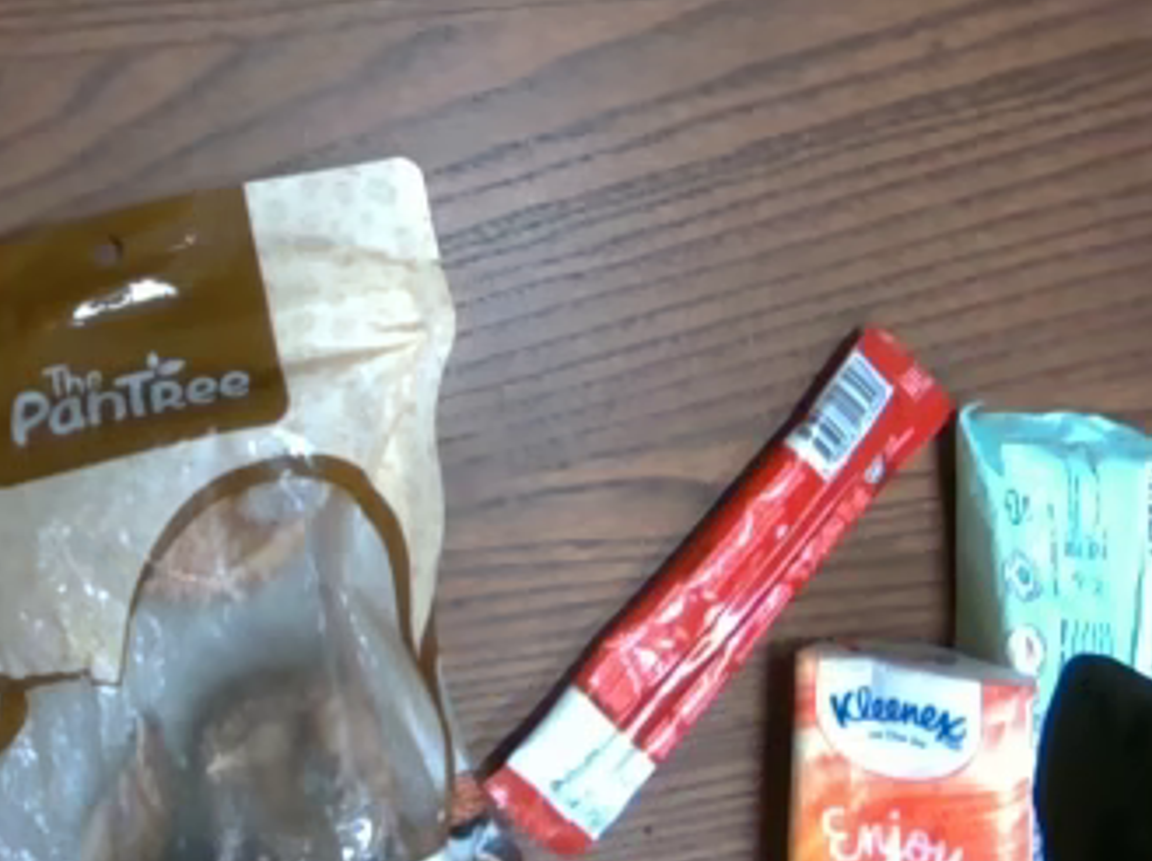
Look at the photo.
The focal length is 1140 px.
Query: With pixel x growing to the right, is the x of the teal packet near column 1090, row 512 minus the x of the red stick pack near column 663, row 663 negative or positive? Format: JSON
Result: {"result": "positive"}
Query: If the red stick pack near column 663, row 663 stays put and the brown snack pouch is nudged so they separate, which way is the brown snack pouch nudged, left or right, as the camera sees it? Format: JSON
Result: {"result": "left"}
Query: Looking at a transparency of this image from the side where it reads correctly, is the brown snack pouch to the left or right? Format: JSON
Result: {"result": "left"}
